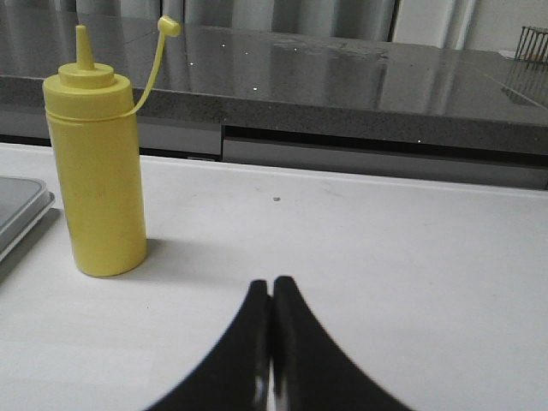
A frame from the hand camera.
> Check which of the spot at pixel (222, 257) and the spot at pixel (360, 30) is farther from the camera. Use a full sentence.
Measured from the camera, the farther of the spot at pixel (222, 257) and the spot at pixel (360, 30) is the spot at pixel (360, 30).
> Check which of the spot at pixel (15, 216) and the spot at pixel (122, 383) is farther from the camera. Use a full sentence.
Measured from the camera, the farther of the spot at pixel (15, 216) and the spot at pixel (122, 383) is the spot at pixel (15, 216).
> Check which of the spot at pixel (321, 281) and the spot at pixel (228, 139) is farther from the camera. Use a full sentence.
Measured from the camera, the farther of the spot at pixel (321, 281) and the spot at pixel (228, 139) is the spot at pixel (228, 139).
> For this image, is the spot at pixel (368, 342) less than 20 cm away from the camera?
Nope
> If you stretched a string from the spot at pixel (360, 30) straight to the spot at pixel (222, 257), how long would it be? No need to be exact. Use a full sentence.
The distance separating the spot at pixel (360, 30) and the spot at pixel (222, 257) is roughly 89 cm.
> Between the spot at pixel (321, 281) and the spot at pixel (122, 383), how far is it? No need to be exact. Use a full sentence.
The estimated distance from the spot at pixel (321, 281) to the spot at pixel (122, 383) is 18 cm.
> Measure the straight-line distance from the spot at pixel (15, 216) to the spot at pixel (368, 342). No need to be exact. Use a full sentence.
In the real scene, the spot at pixel (15, 216) and the spot at pixel (368, 342) are separated by 32 cm, point to point.
